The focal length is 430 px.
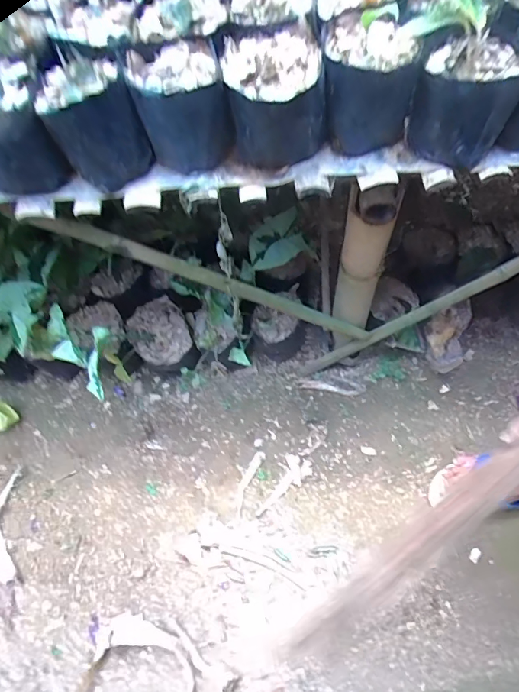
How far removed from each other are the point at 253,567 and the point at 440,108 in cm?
74.9

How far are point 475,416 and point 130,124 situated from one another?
2.656 ft

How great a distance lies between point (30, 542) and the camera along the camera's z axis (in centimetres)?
81.6

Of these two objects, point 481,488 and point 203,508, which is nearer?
point 481,488

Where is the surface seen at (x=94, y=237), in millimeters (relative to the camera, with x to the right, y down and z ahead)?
(-217, -142, 564)

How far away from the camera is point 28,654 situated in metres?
0.741

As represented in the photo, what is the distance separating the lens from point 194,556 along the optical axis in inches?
31.05

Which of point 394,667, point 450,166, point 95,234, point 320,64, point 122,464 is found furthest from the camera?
point 122,464

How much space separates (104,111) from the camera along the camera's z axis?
40.8 centimetres

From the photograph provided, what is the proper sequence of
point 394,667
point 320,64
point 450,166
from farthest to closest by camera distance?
point 394,667
point 450,166
point 320,64

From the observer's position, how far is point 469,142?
1.404 feet

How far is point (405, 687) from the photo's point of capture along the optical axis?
693 millimetres

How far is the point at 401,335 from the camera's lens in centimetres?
83.6

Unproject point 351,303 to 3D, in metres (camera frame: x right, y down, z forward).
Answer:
(0.153, -0.070, 0.713)

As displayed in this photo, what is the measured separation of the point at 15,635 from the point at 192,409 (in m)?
0.498

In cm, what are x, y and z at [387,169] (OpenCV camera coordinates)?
(13.5, -18.5, 45.2)

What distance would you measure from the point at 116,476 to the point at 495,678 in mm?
749

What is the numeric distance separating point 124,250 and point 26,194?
0.136 meters

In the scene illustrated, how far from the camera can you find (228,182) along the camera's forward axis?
0.461 m

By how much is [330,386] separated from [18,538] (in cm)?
68.0

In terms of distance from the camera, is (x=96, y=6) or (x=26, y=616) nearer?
(x=96, y=6)

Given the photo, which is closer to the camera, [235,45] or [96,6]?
[235,45]

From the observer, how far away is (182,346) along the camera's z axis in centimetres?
84.9
